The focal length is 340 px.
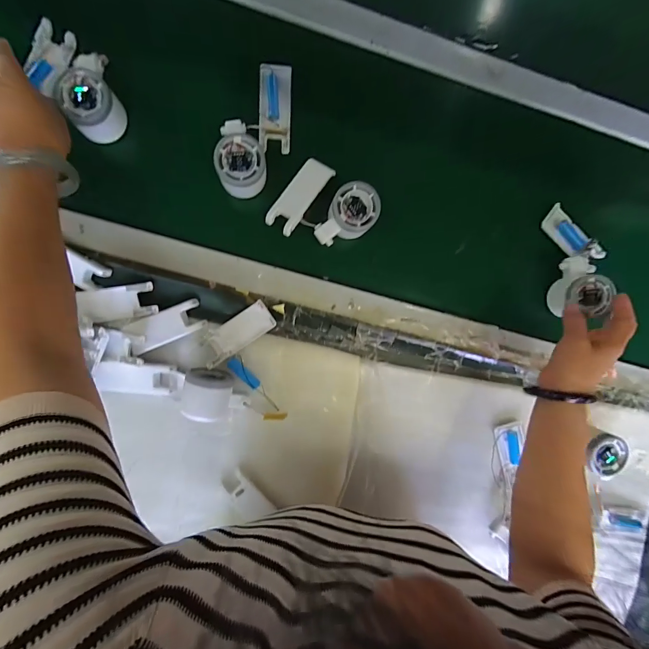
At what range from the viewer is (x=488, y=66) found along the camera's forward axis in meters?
0.486

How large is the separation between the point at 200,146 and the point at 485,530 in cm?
68.3

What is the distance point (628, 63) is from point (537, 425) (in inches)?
23.69

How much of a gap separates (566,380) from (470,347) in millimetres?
122

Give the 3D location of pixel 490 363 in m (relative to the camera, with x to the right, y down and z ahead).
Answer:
(0.238, 0.058, 0.500)

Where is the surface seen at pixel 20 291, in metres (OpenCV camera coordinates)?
(-0.230, -0.024, 0.252)

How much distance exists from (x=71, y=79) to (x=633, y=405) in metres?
0.849

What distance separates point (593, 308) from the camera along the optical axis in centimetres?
46.8

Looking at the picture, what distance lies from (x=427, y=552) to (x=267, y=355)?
0.928 feet

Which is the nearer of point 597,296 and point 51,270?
point 51,270

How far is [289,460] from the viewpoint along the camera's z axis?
463 mm

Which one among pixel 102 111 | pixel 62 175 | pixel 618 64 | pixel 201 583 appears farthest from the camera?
pixel 618 64

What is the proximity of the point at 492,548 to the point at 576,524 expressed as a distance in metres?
0.171

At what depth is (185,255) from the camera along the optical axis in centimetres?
45.5

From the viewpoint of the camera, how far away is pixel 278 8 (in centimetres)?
46.0

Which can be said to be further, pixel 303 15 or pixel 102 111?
pixel 303 15

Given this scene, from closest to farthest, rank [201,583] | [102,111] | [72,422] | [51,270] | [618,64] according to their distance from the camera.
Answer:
[201,583], [72,422], [51,270], [102,111], [618,64]

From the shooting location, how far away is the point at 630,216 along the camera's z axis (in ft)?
2.074

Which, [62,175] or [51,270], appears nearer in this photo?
[51,270]

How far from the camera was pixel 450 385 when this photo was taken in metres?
0.492

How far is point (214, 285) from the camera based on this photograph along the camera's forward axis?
455 millimetres

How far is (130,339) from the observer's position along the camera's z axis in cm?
41.7

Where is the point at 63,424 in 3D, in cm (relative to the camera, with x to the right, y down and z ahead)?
(-16.9, 6.5, 21.2)
